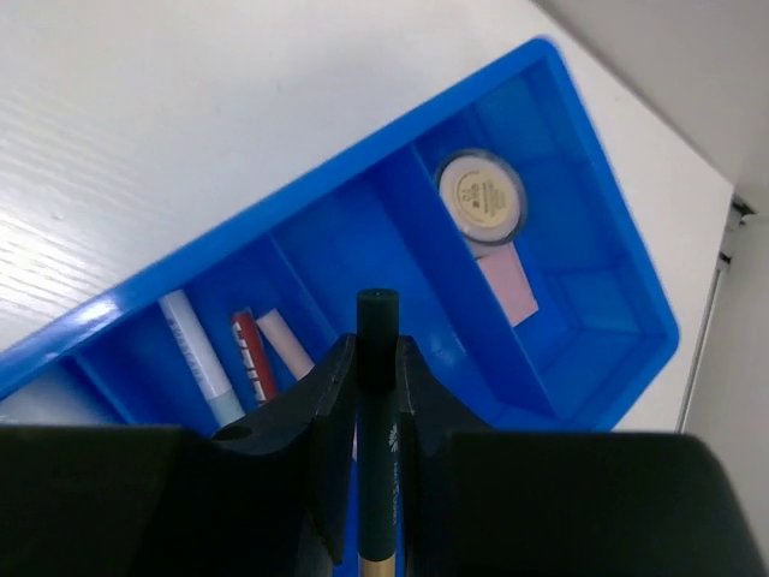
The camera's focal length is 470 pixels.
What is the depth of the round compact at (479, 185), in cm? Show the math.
Real size ≈ 6.3 cm
Edges: (461, 151), (509, 241)
Apparent size = √((509 − 461)² + (241 − 151)²) = 102 px
Distance from the camera = focal length × real size / apparent size = 470 × 6.3 / 102 = 29.0 cm
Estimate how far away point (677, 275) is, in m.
0.426
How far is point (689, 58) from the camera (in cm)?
34.2
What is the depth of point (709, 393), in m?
0.476
